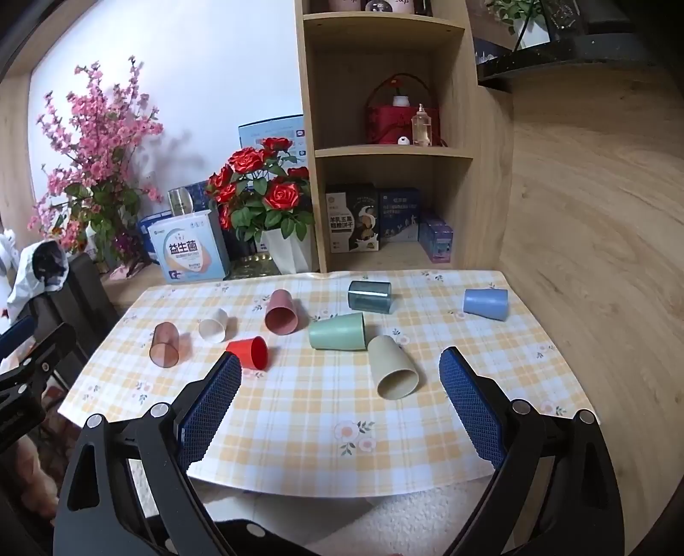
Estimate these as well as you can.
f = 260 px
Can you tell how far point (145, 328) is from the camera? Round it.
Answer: 61 cm
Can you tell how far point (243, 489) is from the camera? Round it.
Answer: 28 cm
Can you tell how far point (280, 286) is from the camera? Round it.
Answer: 74 cm
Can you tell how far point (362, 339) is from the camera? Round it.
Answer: 48 cm
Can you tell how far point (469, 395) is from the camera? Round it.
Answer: 8 cm
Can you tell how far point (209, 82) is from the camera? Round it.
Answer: 73 cm
